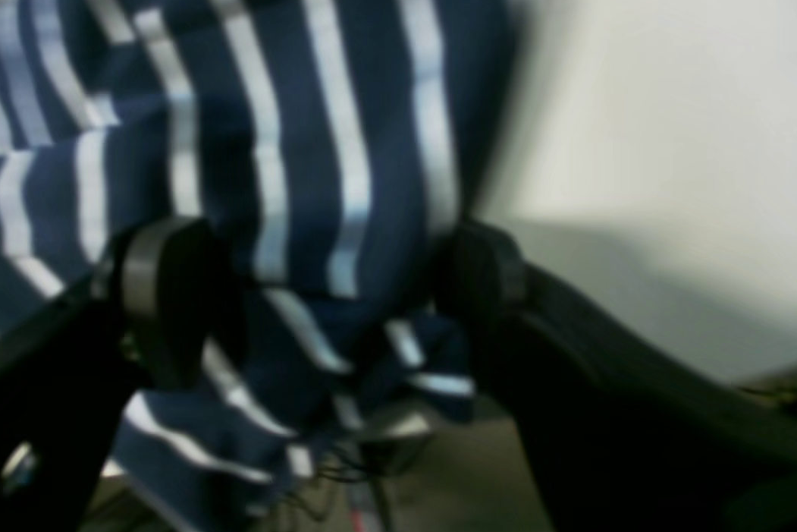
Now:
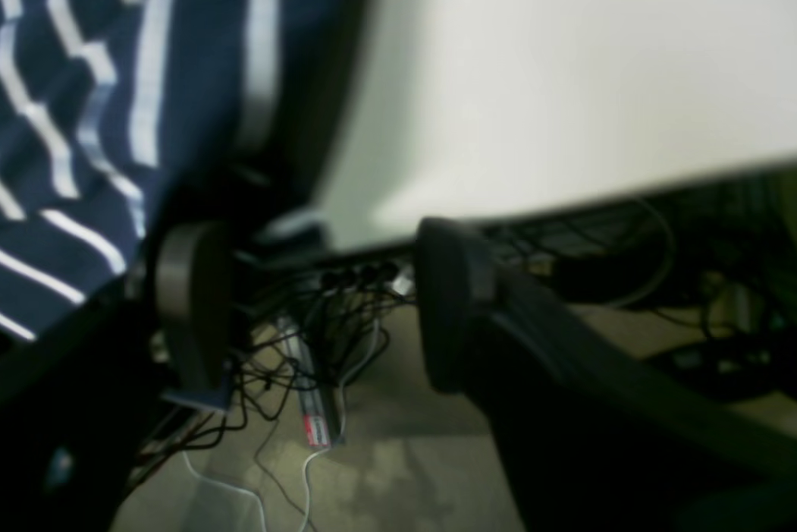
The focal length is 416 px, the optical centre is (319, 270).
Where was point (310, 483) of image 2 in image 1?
out of view
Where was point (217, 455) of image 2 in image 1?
out of view
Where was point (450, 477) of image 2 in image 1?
out of view
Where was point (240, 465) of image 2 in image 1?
out of view
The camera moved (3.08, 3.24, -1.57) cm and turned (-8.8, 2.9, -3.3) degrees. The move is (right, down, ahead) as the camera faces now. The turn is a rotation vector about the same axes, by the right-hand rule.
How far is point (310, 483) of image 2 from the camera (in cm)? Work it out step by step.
Match in image 1: out of view, so can't triangulate
Estimated depth ~ 95.3 cm
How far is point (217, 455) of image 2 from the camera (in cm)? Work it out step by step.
Match in image 1: out of view, so can't triangulate
Estimated depth ~ 102.2 cm
